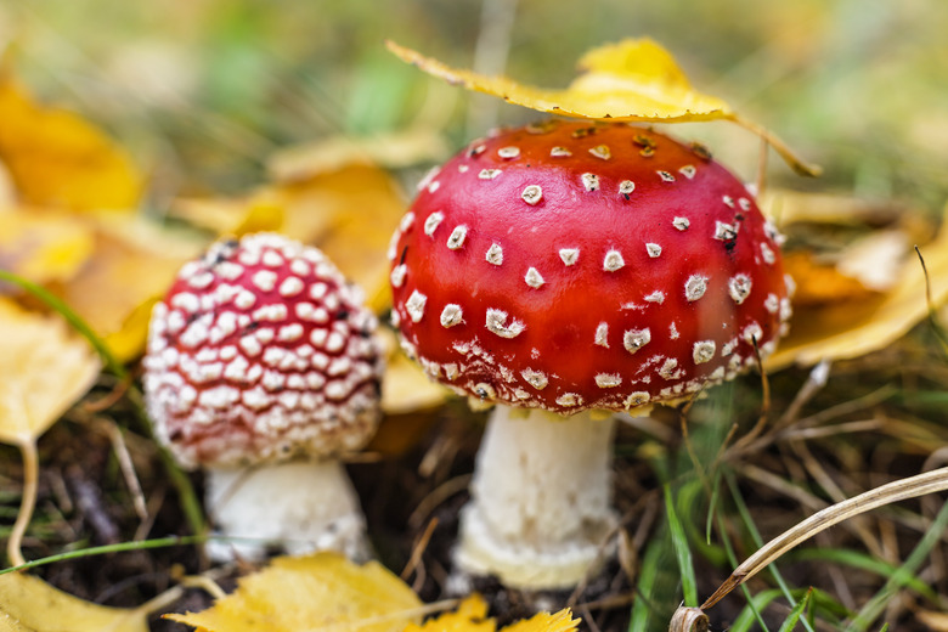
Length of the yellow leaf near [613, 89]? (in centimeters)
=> ~7.6 cm
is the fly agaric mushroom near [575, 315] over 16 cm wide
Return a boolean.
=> false
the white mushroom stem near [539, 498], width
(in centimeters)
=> ~2.8 cm
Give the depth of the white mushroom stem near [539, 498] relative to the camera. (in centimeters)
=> ~22.0 cm
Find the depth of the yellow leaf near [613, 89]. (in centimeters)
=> ~19.8 cm
